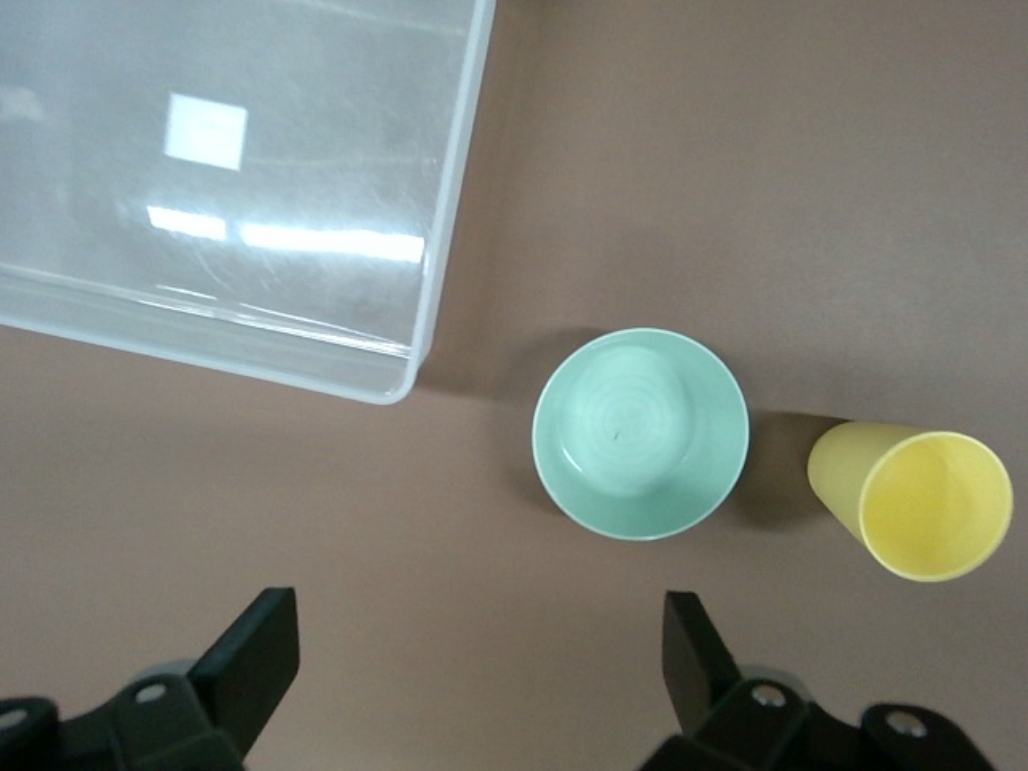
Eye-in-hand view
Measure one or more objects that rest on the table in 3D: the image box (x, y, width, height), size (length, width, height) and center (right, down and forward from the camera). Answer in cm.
1. yellow cup: [808, 422, 206, 159], [7.6, 7.6, 7.6], [21.3, 5.8, 34.4] cm
2. mint green bowl: [533, 328, 216, 212], [11.7, 11.6, 3.5], [7.2, 2.6, 36.4] cm

